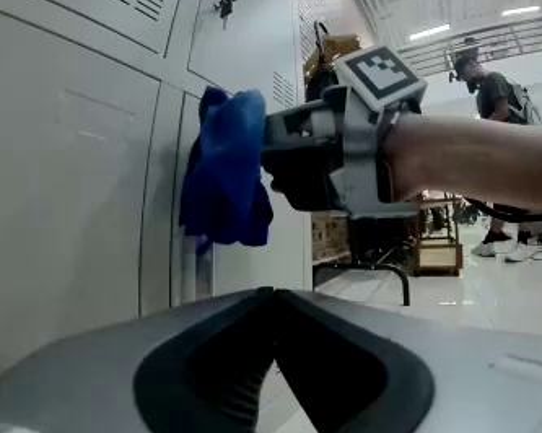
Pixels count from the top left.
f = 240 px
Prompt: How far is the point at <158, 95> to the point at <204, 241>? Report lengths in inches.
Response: 6.3 inches

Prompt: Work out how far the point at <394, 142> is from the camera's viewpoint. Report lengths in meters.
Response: 0.183 meters

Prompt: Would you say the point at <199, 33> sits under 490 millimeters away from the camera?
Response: Yep

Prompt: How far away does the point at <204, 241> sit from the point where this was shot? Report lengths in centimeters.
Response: 26.2 centimeters

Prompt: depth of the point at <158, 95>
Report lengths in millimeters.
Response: 216 millimeters

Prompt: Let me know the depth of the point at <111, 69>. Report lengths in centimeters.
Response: 17.4 centimeters

